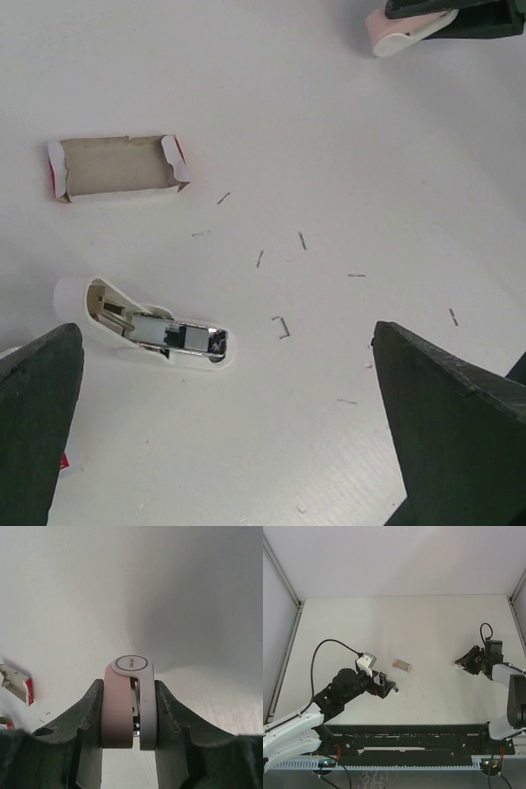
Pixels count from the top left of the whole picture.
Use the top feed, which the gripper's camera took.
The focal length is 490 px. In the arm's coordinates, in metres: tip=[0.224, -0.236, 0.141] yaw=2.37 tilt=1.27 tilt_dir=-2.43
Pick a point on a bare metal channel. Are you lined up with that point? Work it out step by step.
Bare metal channel: pixel (147, 327)
Where the gripper would land if lowered vertically: (165, 396)
Gap right in the image ≈ -0.014 m
Gap up in the image ≈ 0.031 m
Image right, in the arm's axes = (cos(yaw), sin(yaw)) = (cos(2.37), sin(2.37)) = (-0.717, 0.697)
Image up, in the arm's axes = (-sin(yaw), cos(yaw)) = (-0.697, -0.717)
Move = gap right * image right + gap up * image up = -0.014 * (-0.717, 0.697) + 0.031 * (-0.697, -0.717) = (-0.012, -0.032) m
New position = tip + move = (0.224, -0.236) + (-0.012, -0.032) = (0.212, -0.268) m
Distance to move = sqrt((-0.012)^2 + (-0.032)^2) = 0.034 m
Lined up (within 0.02 m)? 0.034 >= 0.02, so no
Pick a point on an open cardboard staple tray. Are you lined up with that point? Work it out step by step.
Open cardboard staple tray: pixel (119, 169)
Where the gripper would land if lowered vertically: (165, 396)
Gap right in the image ≈ -0.036 m
Gap up in the image ≈ 0.135 m
Image right, in the arm's axes = (cos(yaw), sin(yaw)) = (cos(2.37), sin(2.37)) = (-0.717, 0.697)
Image up, in the arm's axes = (-sin(yaw), cos(yaw)) = (-0.697, -0.717)
Move = gap right * image right + gap up * image up = -0.036 * (-0.717, 0.697) + 0.135 * (-0.697, -0.717) = (-0.068, -0.122) m
New position = tip + move = (0.224, -0.236) + (-0.068, -0.122) = (0.156, -0.358) m
Distance to move = sqrt((-0.068)^2 + (-0.122)^2) = 0.140 m
Lined up (within 0.02 m)? 0.140 >= 0.02, so no
